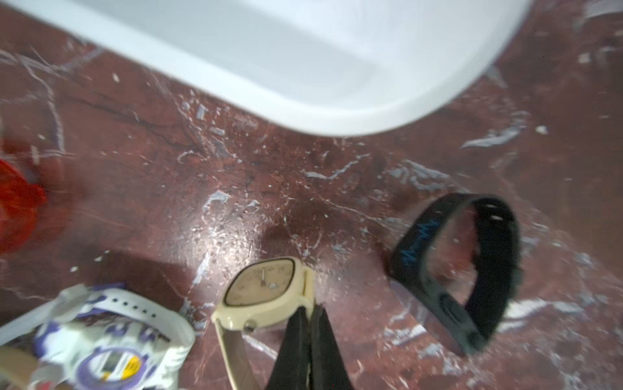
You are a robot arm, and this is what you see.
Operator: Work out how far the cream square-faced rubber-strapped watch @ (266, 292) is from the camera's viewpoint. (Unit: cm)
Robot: 8.5 cm
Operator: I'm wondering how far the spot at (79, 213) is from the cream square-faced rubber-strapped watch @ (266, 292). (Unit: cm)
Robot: 11.8 cm
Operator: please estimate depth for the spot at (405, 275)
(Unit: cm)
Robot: 10.9 cm
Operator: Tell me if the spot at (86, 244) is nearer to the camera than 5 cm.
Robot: No
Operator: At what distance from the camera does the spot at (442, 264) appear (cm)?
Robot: 13.7 cm
